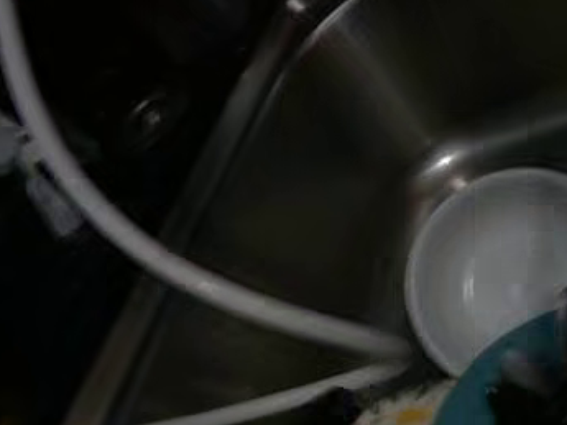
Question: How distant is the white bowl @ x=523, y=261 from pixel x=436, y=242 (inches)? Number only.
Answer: 2.4

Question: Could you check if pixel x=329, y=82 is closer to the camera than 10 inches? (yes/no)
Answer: No.

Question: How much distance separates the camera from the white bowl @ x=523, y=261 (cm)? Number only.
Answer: 42.6

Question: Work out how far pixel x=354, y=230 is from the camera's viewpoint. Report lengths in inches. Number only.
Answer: 19.9

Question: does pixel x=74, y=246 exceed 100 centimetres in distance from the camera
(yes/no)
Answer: No.

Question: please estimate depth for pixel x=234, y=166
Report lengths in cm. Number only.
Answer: 44.2

